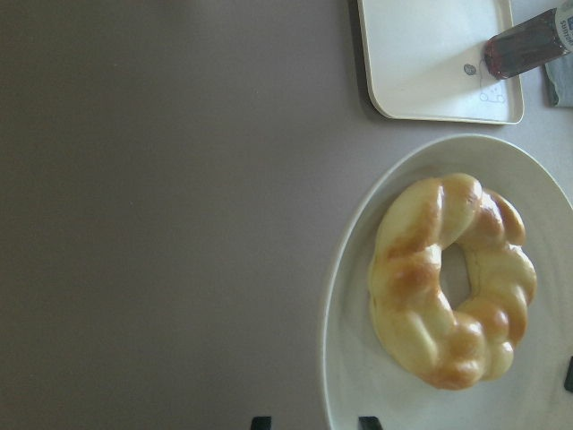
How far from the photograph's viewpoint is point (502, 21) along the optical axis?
0.635 m

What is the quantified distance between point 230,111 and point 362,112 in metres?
0.164

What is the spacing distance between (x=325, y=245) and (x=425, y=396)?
0.793 ft

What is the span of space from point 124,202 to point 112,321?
0.309 feet

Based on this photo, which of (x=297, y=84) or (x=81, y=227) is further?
(x=297, y=84)

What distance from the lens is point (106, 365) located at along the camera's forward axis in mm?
322

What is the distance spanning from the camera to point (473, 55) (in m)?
0.590

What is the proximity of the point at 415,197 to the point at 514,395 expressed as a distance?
4.98 inches

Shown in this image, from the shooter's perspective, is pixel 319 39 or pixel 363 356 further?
pixel 319 39

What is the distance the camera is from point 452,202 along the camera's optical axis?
0.193m

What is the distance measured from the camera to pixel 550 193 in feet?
0.722

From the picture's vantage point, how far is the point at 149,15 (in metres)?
0.362

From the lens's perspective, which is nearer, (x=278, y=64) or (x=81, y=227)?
(x=81, y=227)

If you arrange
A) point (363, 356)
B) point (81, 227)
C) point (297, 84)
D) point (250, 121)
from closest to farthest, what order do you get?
point (363, 356) → point (81, 227) → point (250, 121) → point (297, 84)

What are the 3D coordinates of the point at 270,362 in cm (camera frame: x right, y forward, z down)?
(-1.5, 39.4, 13.7)

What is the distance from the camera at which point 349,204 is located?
1.501 feet

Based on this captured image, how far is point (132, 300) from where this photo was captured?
13.23 inches

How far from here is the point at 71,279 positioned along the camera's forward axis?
0.315 metres

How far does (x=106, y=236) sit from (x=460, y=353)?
0.874 ft

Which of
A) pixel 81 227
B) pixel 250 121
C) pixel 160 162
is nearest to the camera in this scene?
pixel 81 227

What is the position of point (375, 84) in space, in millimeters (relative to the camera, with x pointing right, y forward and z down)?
(104, 489, -156)

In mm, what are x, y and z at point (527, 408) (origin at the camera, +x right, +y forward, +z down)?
(129, 222, 102)

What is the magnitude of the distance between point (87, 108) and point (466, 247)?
294mm
